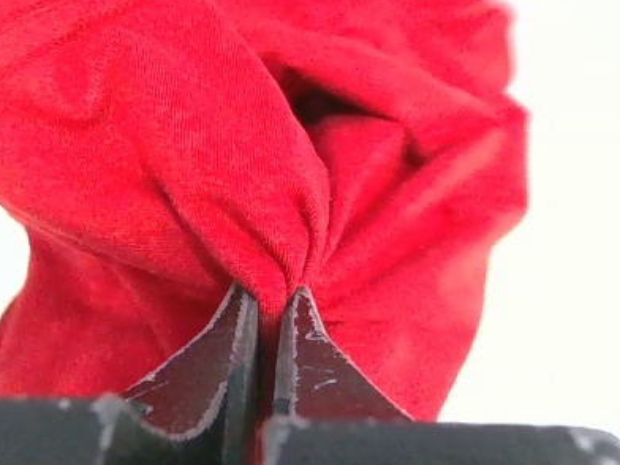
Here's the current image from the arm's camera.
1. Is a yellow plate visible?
no
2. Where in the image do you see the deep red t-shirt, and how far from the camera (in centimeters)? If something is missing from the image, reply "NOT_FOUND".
<195, 125>, 13.5 cm
